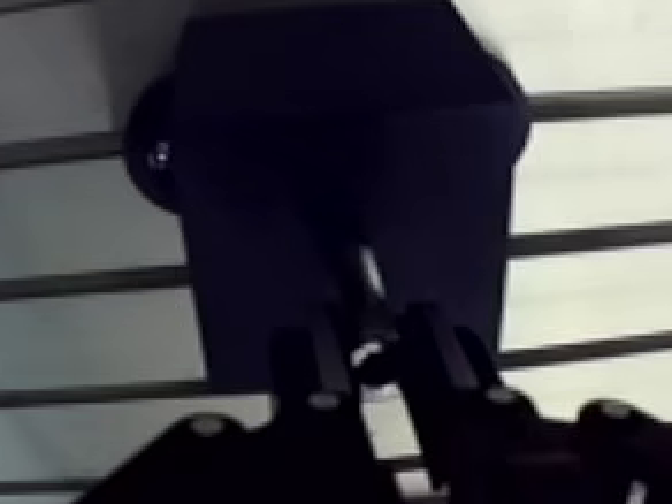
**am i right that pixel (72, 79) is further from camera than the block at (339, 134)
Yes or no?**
Yes

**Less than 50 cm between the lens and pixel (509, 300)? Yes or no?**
Yes

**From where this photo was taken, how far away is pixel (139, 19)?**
About 0.235 m.

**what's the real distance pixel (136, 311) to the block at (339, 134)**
Around 0.134 m.

